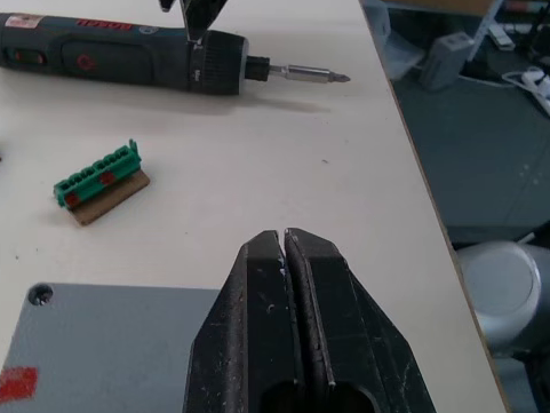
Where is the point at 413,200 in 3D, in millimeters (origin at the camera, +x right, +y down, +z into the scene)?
(78, -3, 263)

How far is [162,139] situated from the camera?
0.267 metres

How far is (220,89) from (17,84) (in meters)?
0.134

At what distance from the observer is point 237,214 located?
24.0 cm

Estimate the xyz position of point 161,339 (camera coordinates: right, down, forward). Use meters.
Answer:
(-0.035, 0.041, 0.138)

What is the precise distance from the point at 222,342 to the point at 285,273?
0.65 inches

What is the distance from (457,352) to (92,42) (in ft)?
0.863

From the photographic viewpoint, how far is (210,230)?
0.232 m

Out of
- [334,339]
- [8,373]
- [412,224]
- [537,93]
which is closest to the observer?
[334,339]

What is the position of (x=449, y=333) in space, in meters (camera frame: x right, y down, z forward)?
(0.081, 0.059, 0.215)

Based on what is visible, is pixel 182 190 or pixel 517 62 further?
pixel 517 62

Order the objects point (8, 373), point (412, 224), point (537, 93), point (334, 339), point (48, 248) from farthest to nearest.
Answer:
point (537, 93) > point (412, 224) > point (48, 248) > point (8, 373) > point (334, 339)

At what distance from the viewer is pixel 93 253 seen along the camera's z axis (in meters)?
0.214

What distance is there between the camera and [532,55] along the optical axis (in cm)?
158.8

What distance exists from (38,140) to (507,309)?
351 mm

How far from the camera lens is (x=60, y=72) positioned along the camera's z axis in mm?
281

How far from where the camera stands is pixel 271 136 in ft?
0.919

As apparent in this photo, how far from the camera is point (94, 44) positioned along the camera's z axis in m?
0.268

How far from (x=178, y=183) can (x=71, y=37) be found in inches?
4.67

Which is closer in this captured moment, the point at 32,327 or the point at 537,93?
the point at 32,327

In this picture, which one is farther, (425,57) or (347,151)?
(425,57)

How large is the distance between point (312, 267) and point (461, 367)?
16.2 centimetres

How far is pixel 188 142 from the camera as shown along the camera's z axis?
268 mm
